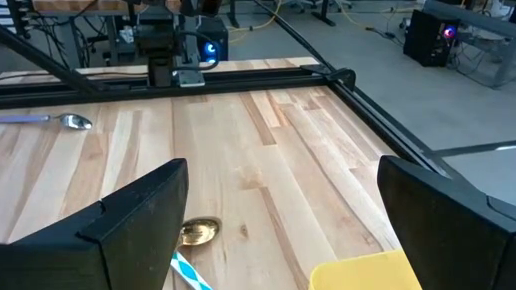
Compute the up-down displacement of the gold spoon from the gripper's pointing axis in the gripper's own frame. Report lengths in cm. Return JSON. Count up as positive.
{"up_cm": -19.7}
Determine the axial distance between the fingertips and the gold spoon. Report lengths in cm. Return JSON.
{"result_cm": 21.8}
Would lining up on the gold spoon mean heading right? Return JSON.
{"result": false}
